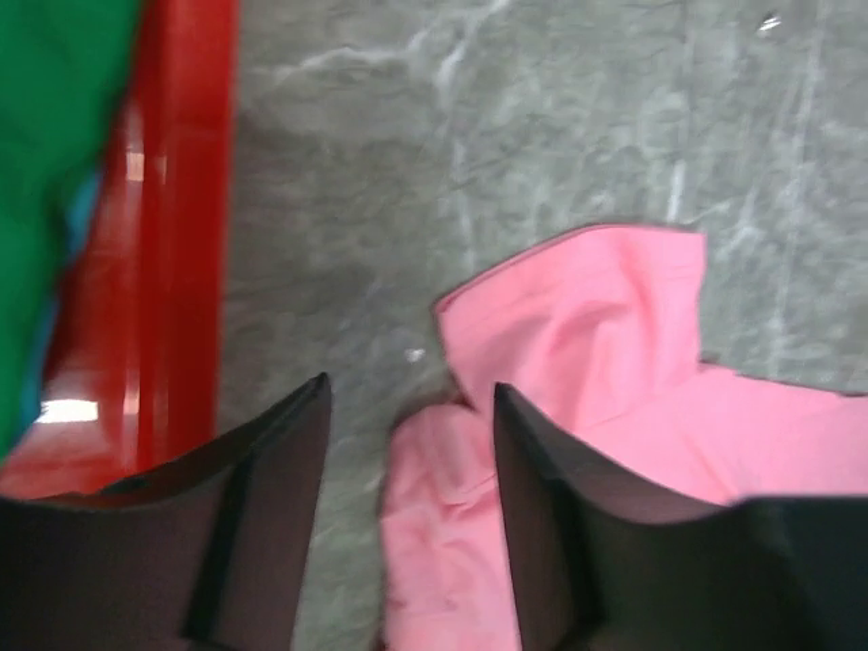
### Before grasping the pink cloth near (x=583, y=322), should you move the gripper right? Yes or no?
Yes

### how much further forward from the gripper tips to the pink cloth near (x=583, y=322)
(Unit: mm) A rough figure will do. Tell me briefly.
96 millimetres or so.

